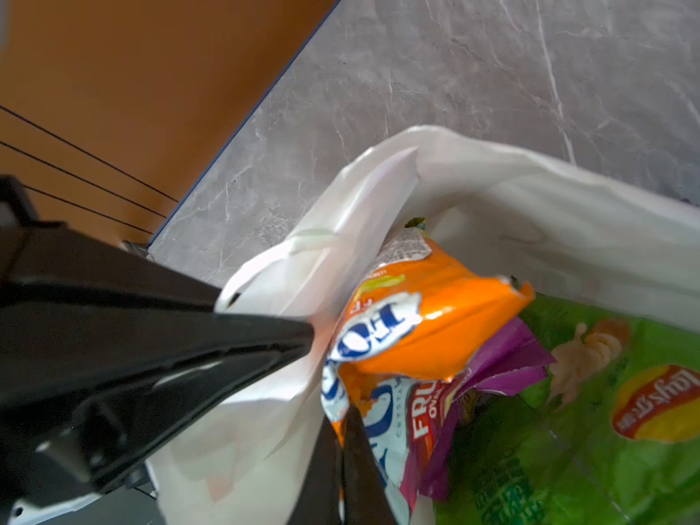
### Is pixel (135,43) nearer the camera than pixel (301,21) is? Return a boolean.
true

### Is pixel (294,200) nearer the camera than pixel (359,307) is? Return a boolean.
false

### Guess how far pixel (93,154) is from the lens. Measure in inches. Roughly is fine.
16

### What depth does the camera see pixel (286,173) at? Measure in inches. Roughly is fine.
18

